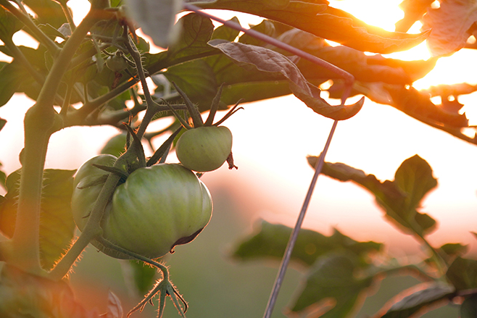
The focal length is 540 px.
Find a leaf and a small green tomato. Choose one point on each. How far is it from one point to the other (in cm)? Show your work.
Leaf: at (287, 72), depth ~ 29.1 cm
Small green tomato: at (204, 148), depth ~ 30.2 cm
Offset in the image plane ~ 6.1 cm
Depth offset = 30.2 - 29.1 = 1.1 cm
Distance = sqrt(offset in the image plane**2 + depth offset**2) = sqrt(6.1**2 + 1.1**2) = 6.2 cm
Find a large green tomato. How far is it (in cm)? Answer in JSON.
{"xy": [144, 207], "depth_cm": 29.6}
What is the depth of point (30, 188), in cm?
29.3
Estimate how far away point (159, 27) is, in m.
0.19
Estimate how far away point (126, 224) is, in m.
0.29
